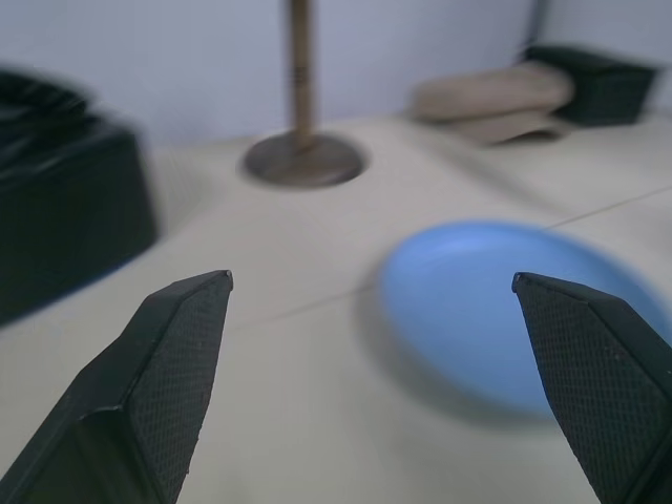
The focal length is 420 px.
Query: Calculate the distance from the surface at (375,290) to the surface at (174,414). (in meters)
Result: 0.261 m.
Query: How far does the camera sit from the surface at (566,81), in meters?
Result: 0.621 m.
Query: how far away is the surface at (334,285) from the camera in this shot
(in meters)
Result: 0.328 m.
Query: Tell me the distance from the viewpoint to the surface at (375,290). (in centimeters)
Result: 32.2 cm.
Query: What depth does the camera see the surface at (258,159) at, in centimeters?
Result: 50.5 cm.
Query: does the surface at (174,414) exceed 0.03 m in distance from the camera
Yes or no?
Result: Yes.
